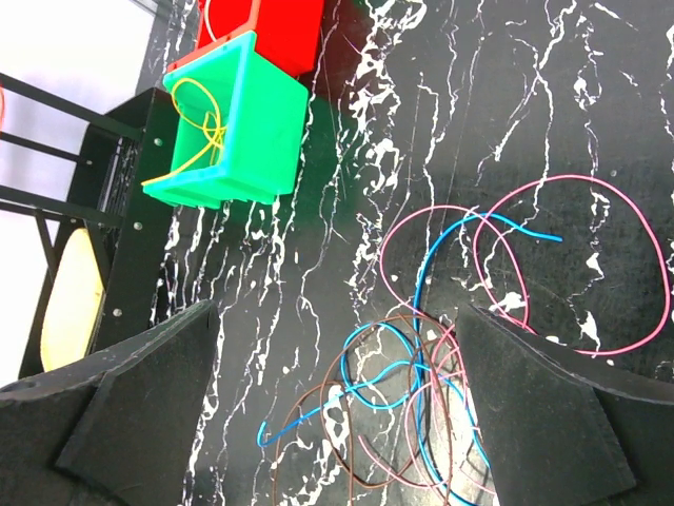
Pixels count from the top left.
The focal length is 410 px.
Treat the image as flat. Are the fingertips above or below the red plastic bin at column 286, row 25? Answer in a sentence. The fingertips appear below the red plastic bin at column 286, row 25 in the image.
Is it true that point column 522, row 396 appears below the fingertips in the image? Yes.
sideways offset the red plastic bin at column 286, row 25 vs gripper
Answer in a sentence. I need to move sideways to line up with the red plastic bin, and the move is 44 mm left.
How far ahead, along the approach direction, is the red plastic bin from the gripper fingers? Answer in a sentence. Along the gripper's pointing direction, the red plastic bin lies ahead of the fingertips by 301 mm.
